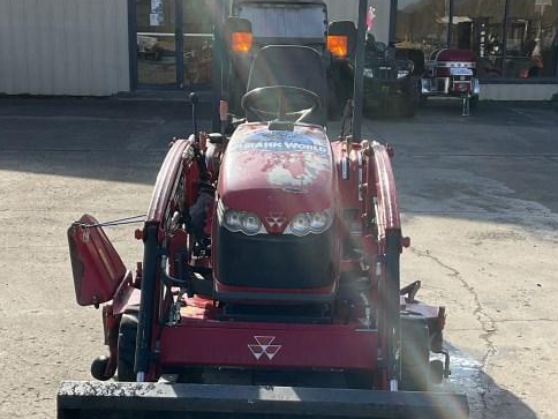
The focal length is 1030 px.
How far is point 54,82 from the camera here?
21.0m

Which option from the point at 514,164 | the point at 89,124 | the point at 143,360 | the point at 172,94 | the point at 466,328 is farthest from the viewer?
the point at 172,94

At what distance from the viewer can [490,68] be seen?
21511mm

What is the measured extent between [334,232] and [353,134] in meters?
1.34

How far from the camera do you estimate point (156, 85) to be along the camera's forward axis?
21066 mm

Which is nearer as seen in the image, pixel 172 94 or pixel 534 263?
pixel 534 263

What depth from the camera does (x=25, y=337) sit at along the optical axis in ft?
20.8

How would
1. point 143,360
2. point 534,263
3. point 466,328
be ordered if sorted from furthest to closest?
point 534,263 → point 466,328 → point 143,360

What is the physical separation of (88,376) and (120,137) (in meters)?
9.63

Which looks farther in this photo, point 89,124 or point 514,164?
point 89,124

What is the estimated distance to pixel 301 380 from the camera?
4521 mm

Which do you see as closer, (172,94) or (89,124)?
(89,124)

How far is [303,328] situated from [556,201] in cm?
733

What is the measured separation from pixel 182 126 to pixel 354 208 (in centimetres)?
1177

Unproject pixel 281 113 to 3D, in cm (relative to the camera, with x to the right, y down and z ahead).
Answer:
(2, -51, 560)

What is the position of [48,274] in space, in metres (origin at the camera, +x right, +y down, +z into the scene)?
(-1.73, 0.49, 7.77)

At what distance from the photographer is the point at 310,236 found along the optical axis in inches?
175

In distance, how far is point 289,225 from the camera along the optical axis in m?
4.44

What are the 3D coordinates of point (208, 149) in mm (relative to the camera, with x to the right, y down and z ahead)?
(-390, -327, 5727)

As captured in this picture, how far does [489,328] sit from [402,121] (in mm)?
11339

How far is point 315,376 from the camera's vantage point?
454cm

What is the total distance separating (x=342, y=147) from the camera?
5.75m

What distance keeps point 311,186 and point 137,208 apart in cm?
583
